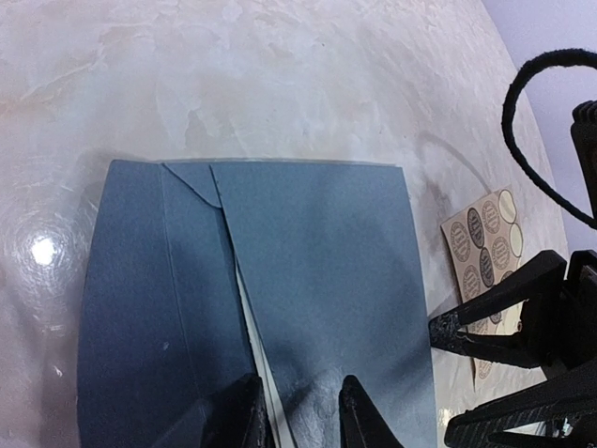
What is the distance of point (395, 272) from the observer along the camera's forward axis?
5.55 inches

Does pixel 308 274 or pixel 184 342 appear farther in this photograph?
pixel 308 274

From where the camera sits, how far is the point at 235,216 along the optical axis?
102 mm

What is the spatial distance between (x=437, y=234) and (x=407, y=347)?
0.064 meters

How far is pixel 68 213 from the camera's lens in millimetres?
74

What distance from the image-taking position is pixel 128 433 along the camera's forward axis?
7.1cm

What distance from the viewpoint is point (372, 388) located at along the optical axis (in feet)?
0.397

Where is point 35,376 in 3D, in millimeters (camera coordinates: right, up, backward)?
(-69, -40, -61)

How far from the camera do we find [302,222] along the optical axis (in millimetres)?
117

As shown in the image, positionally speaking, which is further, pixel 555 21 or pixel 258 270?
pixel 555 21

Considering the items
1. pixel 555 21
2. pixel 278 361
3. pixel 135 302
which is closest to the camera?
pixel 135 302

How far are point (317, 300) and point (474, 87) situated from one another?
255mm

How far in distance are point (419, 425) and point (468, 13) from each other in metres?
0.443

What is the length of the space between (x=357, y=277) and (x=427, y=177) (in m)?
0.080

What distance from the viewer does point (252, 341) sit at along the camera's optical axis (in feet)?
0.320

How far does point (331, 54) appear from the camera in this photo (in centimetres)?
14.5

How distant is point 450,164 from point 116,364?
199mm

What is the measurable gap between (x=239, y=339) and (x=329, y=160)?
0.076 m

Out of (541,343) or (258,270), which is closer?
(258,270)

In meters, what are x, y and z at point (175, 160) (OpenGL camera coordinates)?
(-0.037, 0.019, -0.095)

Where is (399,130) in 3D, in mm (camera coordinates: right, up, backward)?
(53, 49, -164)

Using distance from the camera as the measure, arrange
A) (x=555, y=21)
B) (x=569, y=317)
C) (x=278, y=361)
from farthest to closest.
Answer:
(x=555, y=21), (x=569, y=317), (x=278, y=361)

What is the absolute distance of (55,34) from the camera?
0.244 feet
